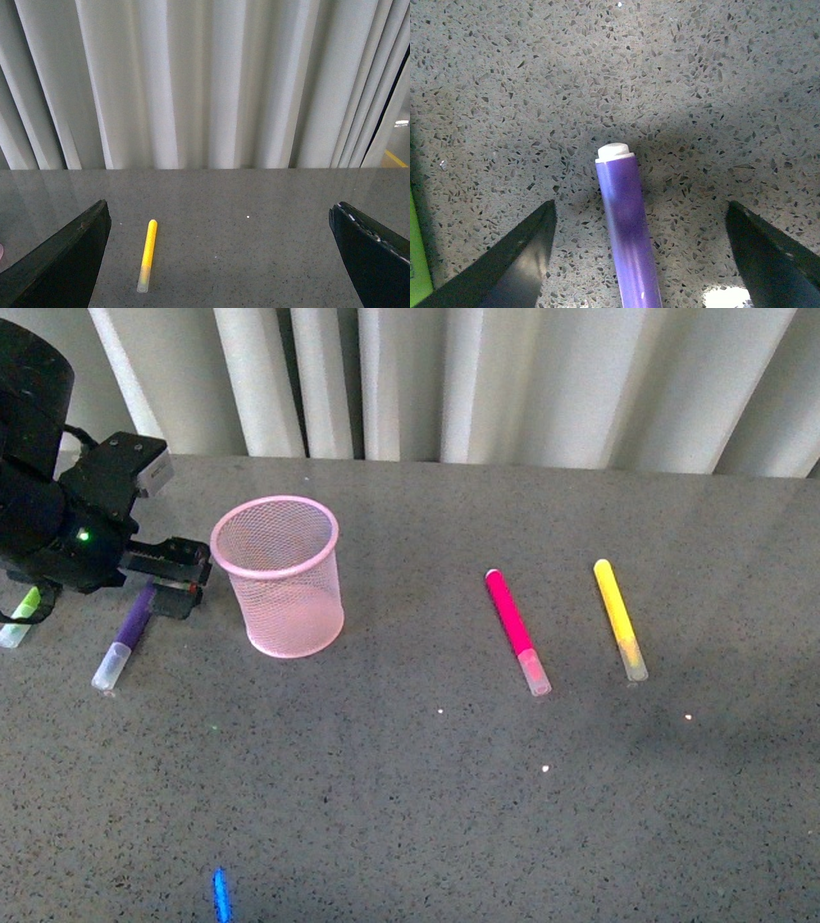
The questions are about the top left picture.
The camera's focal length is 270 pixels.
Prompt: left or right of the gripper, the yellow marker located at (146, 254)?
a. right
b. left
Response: b

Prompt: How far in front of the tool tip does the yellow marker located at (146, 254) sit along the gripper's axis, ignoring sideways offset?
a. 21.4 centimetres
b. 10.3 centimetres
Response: a

